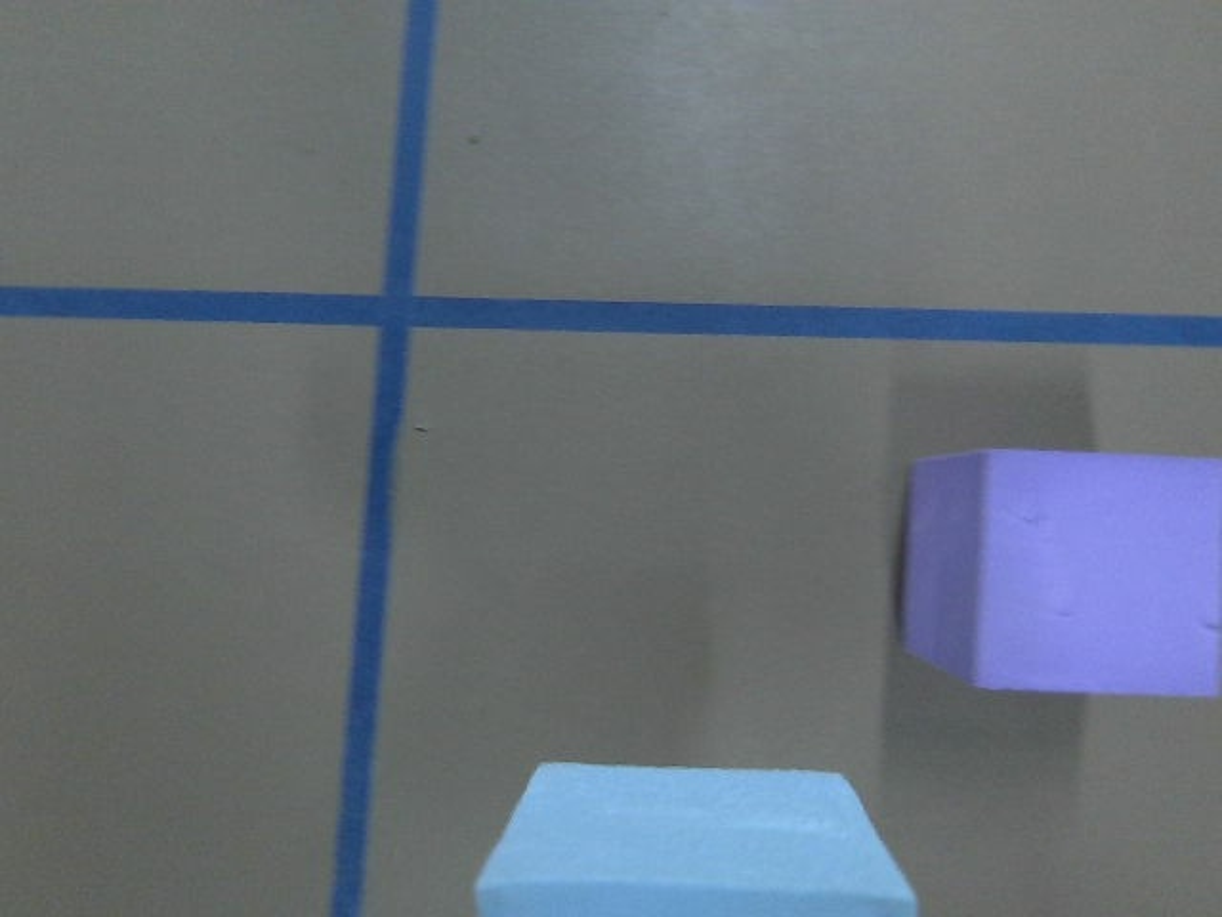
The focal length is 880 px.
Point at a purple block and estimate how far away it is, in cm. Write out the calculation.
Position in the image: (1066, 568)
Endpoints: (1059, 691), (1068, 452)
Span in the image = √((1068 - 1059)² + (691 - 452)²) = 239 px
True span ≈ 5.9 cm
Depth = focal length · true span / span in the image = 880 · 5.9 / 239 = 21.7 cm
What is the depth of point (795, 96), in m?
0.29
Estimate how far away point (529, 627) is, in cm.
27.9
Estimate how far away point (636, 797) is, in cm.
14.8
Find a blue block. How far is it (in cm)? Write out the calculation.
Position in the image: (604, 841)
Endpoints: (501, 840), (879, 840)
Span in the image = 879 - 501 = 378 px
True span ≈ 5.8 cm
Depth = focal length · true span / span in the image = 880 · 5.8 / 378 = 13.5 cm
